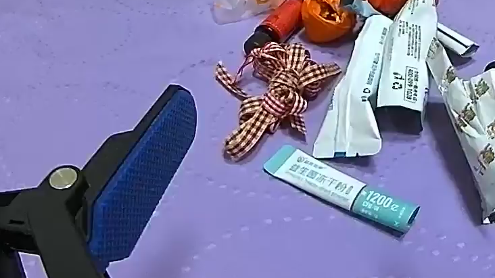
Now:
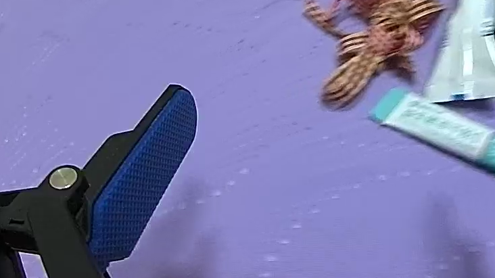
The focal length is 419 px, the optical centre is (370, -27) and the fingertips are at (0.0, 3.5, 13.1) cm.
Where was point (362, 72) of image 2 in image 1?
[255, 132]
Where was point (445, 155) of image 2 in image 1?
[324, 204]
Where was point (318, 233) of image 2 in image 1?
[225, 262]
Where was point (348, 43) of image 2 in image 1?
[247, 105]
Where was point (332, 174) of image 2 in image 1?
[228, 216]
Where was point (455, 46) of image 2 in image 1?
[339, 109]
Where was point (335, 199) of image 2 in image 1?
[229, 237]
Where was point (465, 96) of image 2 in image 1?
[346, 153]
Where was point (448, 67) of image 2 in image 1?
[332, 128]
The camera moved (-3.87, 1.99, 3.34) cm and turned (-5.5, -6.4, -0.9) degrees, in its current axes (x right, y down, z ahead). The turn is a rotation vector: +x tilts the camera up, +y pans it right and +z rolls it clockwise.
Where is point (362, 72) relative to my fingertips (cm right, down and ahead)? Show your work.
In image 1: (255, 132)
Lens distortion: too large to triangulate
Depth by eye ≈ 20.9 cm
Right of the camera ≈ -0.4 cm
Down from the camera ≈ 5.1 cm
Offset = (right, down, depth) − fingertips = (-0.4, 5.1, 20.9) − (0.0, 3.5, 13.1) = (-0.4, 1.6, 7.8) cm
Would the fingertips close on that exact spot? no
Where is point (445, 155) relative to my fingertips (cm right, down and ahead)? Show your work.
In image 1: (324, 204)
Lens distortion: too large to triangulate
Depth by eye ≈ 18.0 cm
Right of the camera ≈ 3.5 cm
Down from the camera ≈ 8.5 cm
Offset = (right, down, depth) − fingertips = (3.5, 8.5, 18.0) − (0.0, 3.5, 13.1) = (3.5, 5.0, 4.9) cm
Would the fingertips close on that exact spot? no
